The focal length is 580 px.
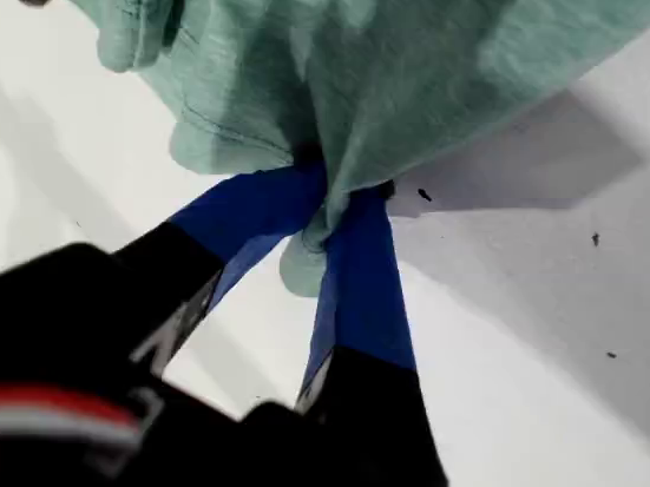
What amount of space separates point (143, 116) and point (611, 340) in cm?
18.0

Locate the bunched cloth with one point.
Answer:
(435, 47)

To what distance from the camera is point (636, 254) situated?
0.451ft

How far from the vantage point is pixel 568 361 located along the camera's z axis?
0.163 m

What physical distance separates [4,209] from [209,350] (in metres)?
0.167

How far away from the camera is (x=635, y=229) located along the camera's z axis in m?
0.135

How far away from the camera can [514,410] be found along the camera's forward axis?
0.601 ft

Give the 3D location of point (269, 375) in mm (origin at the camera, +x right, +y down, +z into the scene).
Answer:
(-25, 59, 261)

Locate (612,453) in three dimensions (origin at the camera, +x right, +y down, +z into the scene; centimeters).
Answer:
(8.4, 6.1, 16.9)

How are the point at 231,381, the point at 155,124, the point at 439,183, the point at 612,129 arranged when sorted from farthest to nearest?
1. the point at 231,381
2. the point at 155,124
3. the point at 439,183
4. the point at 612,129

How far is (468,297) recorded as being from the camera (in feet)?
0.569

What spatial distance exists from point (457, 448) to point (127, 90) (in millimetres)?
181

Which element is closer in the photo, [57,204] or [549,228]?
[549,228]

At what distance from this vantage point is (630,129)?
0.411 feet

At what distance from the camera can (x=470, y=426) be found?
0.651ft

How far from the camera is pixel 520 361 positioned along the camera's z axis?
17.3 cm

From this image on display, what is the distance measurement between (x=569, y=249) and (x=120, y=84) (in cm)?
17.3

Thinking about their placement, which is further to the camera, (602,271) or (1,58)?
(1,58)
